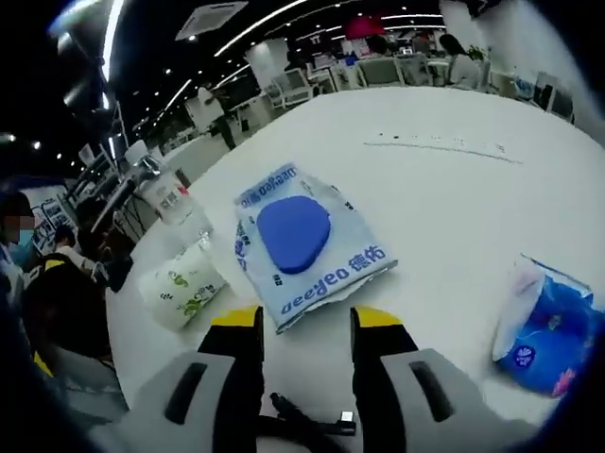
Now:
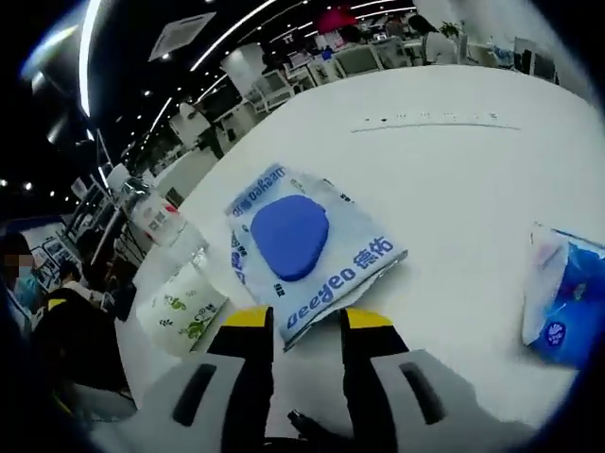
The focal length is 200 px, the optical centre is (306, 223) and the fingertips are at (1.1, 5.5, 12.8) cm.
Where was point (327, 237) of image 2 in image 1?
[328, 238]
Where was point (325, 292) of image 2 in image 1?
[319, 286]
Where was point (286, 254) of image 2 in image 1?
[288, 248]
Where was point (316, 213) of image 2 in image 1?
[320, 215]
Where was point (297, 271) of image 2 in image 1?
[296, 265]
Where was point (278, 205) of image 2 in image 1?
[285, 203]
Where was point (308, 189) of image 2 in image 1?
[316, 192]
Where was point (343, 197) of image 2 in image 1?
[347, 205]
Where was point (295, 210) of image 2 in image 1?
[300, 210]
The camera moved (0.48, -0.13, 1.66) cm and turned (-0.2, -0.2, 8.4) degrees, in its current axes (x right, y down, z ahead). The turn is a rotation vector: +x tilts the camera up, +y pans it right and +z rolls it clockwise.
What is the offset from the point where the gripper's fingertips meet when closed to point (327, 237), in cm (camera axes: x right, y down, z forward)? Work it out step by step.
Match in image 1: (328, 238)
Lens distortion: small
Corrected for the turn = (328, 238) rotated by (0.2, 0.2, -8.4) degrees = (331, 234)
Parallax in x = 331 − 327 = 4 px, too small to triangulate
Depth ≈ 16.9 cm
Right of the camera = (x − centre x) × depth / focal length = (327 − 306) × 16.9 / 200 = 1.8 cm
Down from the camera = (y − centre y) × depth / focal length = (237 − 223) × 16.9 / 200 = 1.2 cm
From the fingertips = (right, down, depth) − fingertips = (1.8, 1.2, 16.9) − (1.1, 5.5, 12.8) = (0.7, -4.3, 4.1) cm
Between the fingers? no
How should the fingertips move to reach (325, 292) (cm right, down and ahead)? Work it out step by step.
Match in image 1: (319, 286)
Lens distortion: small
Corrected for the turn = (319, 286) rotated by (0.2, 0.2, -8.4) degrees = (329, 283)
Parallax in y = 283 − 292 = -9 px, too small to triangulate
Depth ≈ 12.6 cm
Right of the camera ≈ 1.2 cm
Down from the camera ≈ 4.6 cm
From the fingertips = (right, down, depth) − fingertips = (1.2, 4.6, 12.6) − (1.1, 5.5, 12.8) = (0.1, -0.9, -0.2) cm
Between the fingers? yes
